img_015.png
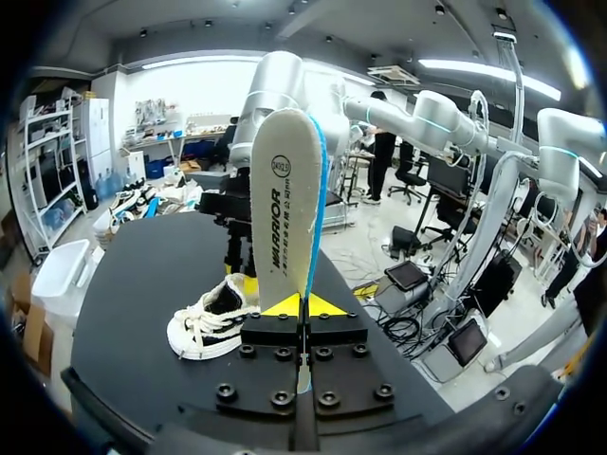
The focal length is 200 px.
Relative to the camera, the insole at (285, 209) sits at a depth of 0.1 meters.
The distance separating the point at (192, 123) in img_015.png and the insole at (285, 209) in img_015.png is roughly 4.6 meters.
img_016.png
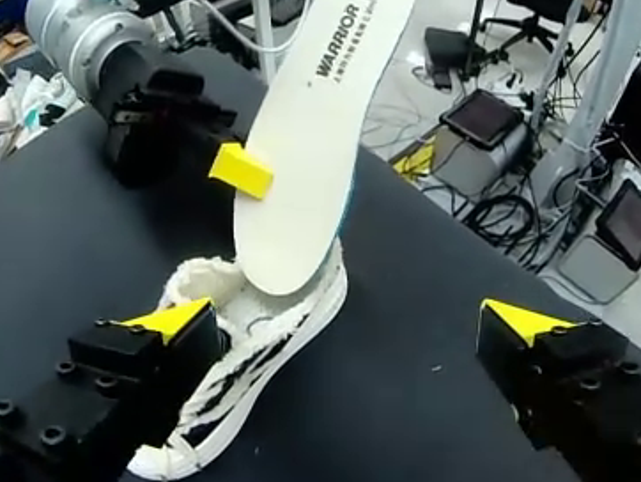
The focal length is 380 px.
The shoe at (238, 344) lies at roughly 0.2 meters from the camera.
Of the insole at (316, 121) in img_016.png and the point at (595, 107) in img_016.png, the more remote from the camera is the point at (595, 107) in img_016.png.
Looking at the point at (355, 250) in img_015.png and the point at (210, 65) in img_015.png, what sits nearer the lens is the point at (355, 250) in img_015.png.
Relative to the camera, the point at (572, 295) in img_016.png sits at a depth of 1.0 meters.
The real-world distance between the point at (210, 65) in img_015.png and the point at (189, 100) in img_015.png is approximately 0.9 meters.
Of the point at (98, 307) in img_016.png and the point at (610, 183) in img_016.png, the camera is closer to the point at (98, 307) in img_016.png.
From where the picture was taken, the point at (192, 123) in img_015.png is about 3.4 meters away.
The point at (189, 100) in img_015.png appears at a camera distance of 3.2 meters.
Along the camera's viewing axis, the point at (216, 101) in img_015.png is 3.5 meters out.
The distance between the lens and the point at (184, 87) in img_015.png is 3.0 meters.
